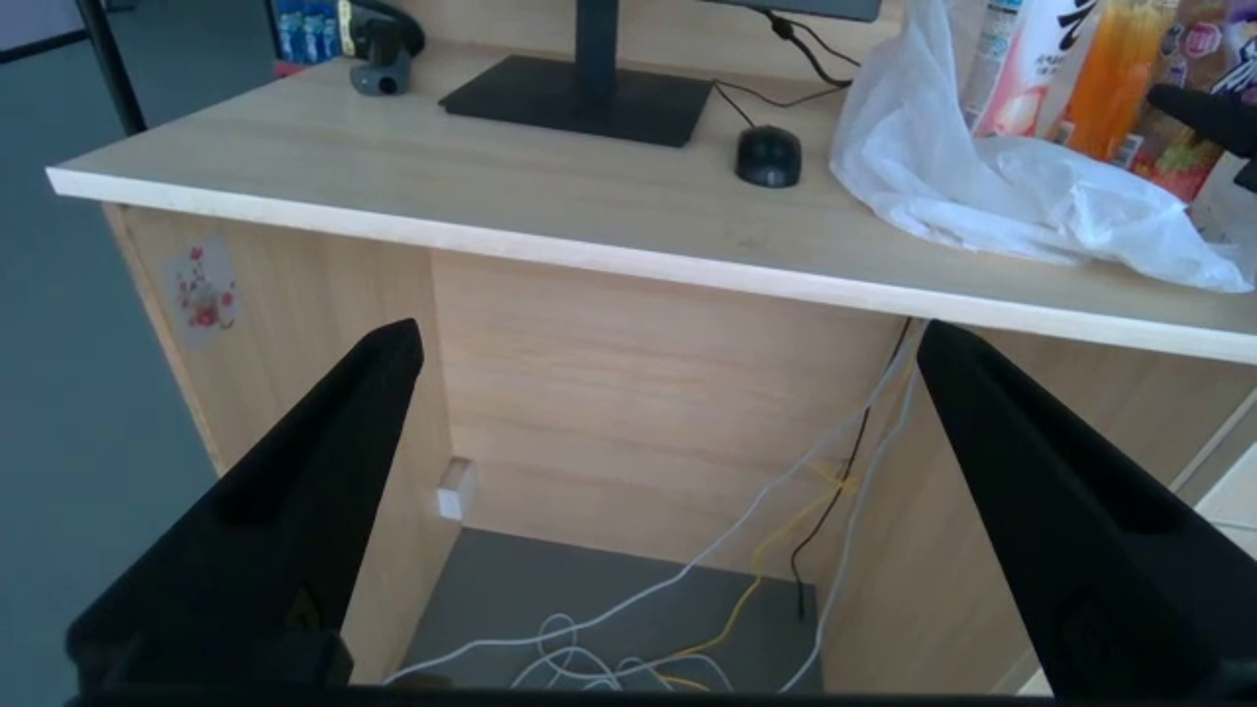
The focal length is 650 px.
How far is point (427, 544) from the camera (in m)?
1.189
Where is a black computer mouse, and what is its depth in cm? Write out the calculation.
Location: (770, 150)
Opposite edges: (737, 157), (800, 157)
Span in pixels = 800 - 737 = 63 px
Actual span ≈ 4.9 cm
Depth = focal length * actual span / span in pixels = 650 * 4.9 / 63 = 50.6 cm
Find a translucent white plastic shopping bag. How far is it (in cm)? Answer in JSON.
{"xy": [1002, 195], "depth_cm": 41.7}
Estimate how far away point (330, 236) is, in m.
0.704
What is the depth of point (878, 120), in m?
0.507
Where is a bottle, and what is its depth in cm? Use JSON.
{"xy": [1110, 89], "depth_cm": 49.7}
